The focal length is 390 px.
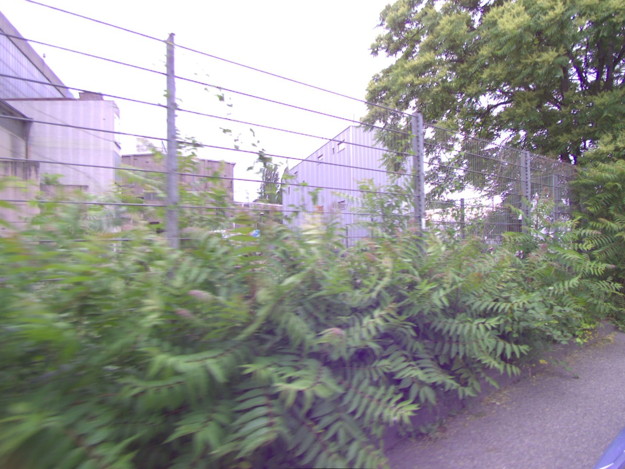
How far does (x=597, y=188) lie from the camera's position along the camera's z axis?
6.46 meters

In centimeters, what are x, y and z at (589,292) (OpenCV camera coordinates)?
(385, 77, 524)

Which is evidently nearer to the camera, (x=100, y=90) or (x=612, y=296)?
(x=100, y=90)

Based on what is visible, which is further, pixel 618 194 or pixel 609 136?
pixel 609 136

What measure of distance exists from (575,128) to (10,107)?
949 cm

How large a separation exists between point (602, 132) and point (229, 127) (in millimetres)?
7946

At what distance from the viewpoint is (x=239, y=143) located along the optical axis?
9.12 ft

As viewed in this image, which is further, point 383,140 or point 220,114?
point 383,140

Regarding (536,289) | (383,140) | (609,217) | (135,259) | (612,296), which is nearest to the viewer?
(135,259)

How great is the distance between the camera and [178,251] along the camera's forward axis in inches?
81.9

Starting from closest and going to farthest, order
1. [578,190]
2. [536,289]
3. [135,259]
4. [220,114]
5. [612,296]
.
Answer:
[135,259], [220,114], [536,289], [612,296], [578,190]

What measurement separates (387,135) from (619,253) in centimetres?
606

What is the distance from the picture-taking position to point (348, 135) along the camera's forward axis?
331 cm

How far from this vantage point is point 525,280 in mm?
4810

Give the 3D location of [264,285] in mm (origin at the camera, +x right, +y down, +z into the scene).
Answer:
(-913, 926, 7409)

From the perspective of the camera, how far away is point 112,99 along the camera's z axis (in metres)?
2.24

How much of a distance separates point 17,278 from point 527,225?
537 centimetres

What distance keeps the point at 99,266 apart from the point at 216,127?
1.20m

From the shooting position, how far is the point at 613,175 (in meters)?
6.12

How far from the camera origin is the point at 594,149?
704 cm

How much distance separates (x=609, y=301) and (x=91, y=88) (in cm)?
758

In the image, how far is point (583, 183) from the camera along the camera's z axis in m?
6.79

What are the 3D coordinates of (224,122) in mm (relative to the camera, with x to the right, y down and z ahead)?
(-595, -733, 2651)
